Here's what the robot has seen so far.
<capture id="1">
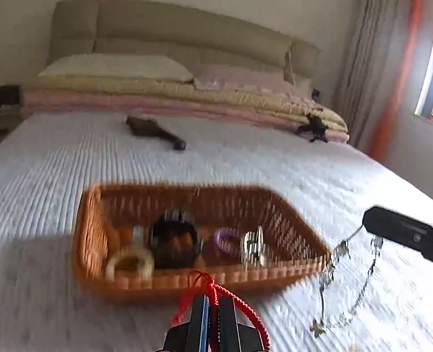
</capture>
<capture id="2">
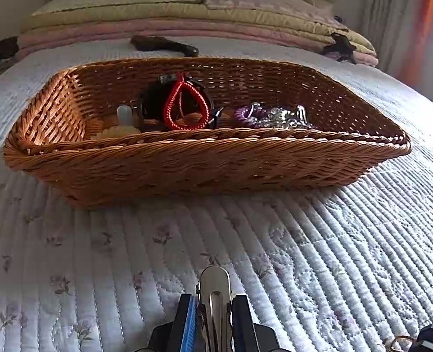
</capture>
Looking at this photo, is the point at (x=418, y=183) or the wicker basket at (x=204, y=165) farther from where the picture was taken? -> the point at (x=418, y=183)
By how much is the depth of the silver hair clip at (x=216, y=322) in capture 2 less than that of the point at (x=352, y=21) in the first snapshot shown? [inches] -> 76.2 inches
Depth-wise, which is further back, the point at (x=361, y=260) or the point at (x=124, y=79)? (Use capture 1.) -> the point at (x=124, y=79)
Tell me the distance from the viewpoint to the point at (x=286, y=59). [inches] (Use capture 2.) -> around 30.5 inches
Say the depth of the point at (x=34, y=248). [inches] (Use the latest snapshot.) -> around 5.5 inches
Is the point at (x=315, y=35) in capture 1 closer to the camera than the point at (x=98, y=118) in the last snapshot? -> no
